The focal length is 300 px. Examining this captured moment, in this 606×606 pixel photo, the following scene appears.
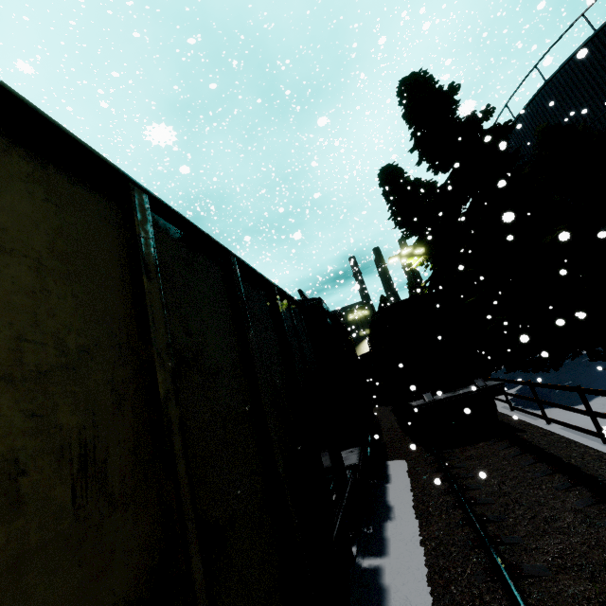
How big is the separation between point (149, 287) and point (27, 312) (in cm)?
56

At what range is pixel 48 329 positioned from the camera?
3.62 feet

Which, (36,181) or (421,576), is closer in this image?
(36,181)

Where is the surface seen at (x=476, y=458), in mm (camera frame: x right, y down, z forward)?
(4614, 4137, 8047)

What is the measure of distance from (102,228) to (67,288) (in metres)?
0.43

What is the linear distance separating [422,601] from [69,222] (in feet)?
18.6

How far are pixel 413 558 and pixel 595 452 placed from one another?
16.9 ft

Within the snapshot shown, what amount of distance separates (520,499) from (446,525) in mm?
1488

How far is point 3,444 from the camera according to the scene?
0.87 metres

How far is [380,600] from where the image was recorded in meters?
4.07

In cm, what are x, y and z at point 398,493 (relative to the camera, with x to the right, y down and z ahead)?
(232, 465, 738)

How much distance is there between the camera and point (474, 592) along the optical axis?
380 centimetres

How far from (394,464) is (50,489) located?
10.4 m

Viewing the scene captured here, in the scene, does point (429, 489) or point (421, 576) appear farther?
point (429, 489)

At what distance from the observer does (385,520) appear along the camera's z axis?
617 centimetres

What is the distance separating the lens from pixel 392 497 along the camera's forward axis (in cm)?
716

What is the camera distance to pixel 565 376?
1271cm

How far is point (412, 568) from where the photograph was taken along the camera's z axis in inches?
182

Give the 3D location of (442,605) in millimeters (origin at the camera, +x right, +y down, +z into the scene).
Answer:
(1765, 3822, 3828)

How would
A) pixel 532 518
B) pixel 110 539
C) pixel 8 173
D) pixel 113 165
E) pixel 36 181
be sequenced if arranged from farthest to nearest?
pixel 532 518 → pixel 113 165 → pixel 36 181 → pixel 8 173 → pixel 110 539

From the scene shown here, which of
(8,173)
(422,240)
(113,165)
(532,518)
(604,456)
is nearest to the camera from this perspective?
(8,173)

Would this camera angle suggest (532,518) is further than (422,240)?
No

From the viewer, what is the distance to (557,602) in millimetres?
3348
